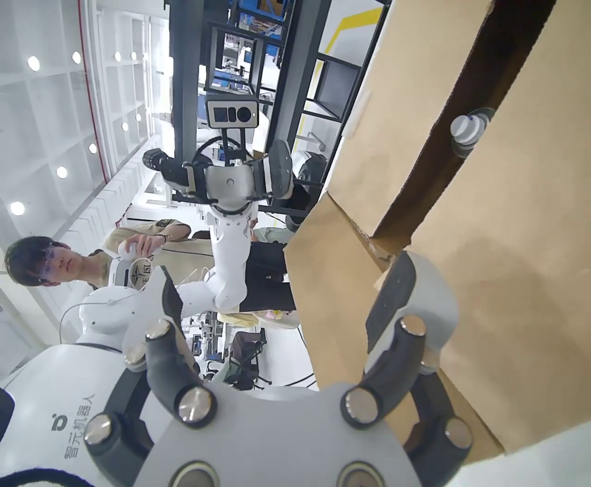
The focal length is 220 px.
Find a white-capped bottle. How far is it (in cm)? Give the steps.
Location: (466, 128)
Edge pixels: (453, 149), (481, 108)
Size in the image = sqrt((481 - 453)^2 + (149 - 108)^2) = 50 px
Actual size: about 3.7 cm
Distance from the camera = focal length * actual size / size in the image = 220 * 3.7 / 50 = 16.3 cm
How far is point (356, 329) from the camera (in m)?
0.205
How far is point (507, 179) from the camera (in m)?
0.110
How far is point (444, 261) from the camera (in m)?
0.141
